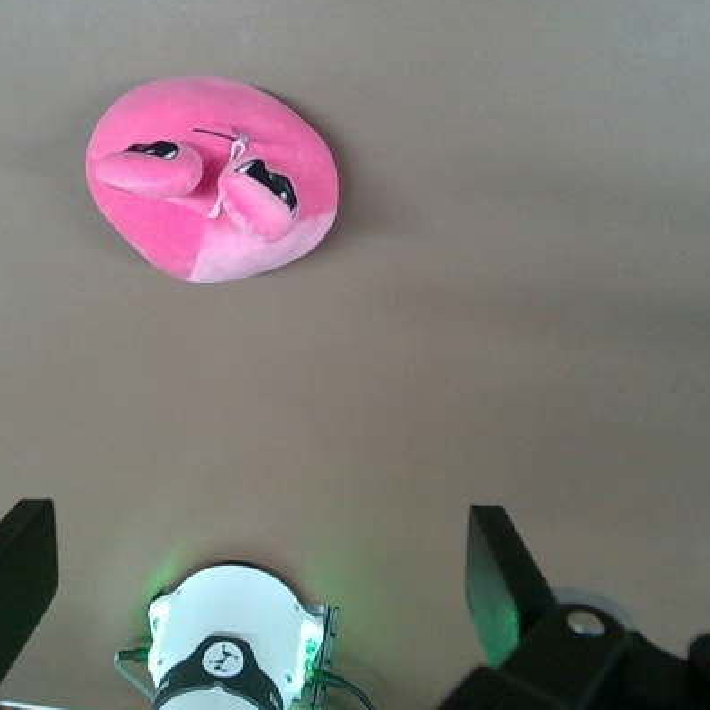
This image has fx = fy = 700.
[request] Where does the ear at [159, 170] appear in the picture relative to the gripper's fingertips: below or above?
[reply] The ear at [159, 170] appears above the gripper's fingertips in the picture.
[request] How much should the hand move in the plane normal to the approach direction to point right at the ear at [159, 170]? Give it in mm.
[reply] The sideways and vertical offset from the gripper's axis to the ear at [159, 170] is 75 millimetres left and 107 millimetres up.
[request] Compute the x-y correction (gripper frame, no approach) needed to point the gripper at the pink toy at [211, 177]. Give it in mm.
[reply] The gripper should go 50 millimetres left and 105 millimetres up.
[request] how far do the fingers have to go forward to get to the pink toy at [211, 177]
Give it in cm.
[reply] Close to 28.6 centimetres.
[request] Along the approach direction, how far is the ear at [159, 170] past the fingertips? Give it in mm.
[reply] It's 250 millimetres.
